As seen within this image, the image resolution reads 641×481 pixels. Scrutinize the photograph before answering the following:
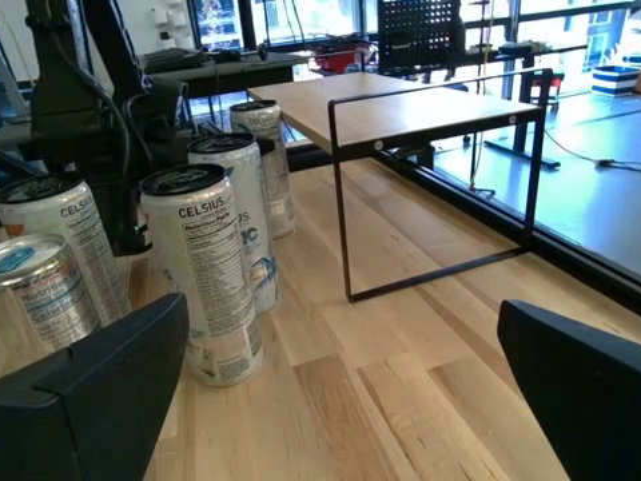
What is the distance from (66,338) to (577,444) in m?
0.262

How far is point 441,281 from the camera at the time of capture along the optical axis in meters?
0.420

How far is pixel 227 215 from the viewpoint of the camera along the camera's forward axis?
0.270 meters

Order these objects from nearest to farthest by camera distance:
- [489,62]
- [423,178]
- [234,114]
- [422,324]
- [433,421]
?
[433,421] < [422,324] < [234,114] < [423,178] < [489,62]

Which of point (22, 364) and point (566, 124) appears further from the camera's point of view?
point (566, 124)

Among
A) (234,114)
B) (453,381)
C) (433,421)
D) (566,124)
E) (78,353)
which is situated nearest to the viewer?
(78,353)

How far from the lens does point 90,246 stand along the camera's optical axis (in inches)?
11.59

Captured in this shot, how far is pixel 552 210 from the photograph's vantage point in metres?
2.468

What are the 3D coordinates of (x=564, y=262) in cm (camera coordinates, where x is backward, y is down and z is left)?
(-41.5, 2.1, -23.3)

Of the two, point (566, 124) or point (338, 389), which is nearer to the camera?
point (338, 389)

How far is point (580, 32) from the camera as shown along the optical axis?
4.554m

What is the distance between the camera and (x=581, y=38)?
178.84 inches

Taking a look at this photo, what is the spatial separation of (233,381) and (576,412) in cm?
27.1

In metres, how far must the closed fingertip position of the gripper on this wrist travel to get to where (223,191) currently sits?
0.177

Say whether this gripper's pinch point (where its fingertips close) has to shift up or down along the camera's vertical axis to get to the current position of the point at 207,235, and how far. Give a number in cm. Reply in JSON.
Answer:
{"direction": "up", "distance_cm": 2.1}

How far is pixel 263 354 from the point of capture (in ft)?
1.151

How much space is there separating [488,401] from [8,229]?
1.099 feet

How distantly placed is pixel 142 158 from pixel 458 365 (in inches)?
14.12

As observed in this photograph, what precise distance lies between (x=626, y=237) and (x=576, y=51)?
3137 mm

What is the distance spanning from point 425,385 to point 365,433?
5.9cm

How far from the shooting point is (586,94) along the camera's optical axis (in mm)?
4719

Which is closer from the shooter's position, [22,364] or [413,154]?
[22,364]

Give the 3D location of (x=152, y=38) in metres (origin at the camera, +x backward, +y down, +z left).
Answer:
(-2.931, -1.390, 1.154)

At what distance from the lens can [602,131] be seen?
143.03 inches

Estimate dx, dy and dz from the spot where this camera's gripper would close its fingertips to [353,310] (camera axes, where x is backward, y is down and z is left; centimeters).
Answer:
(-28.2, 4.5, -2.1)

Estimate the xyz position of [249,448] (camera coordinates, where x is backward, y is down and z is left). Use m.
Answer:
(-0.273, 0.132, 0.046)

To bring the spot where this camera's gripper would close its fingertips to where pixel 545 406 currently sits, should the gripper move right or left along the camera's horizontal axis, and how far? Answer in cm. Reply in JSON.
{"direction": "right", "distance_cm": 3.9}
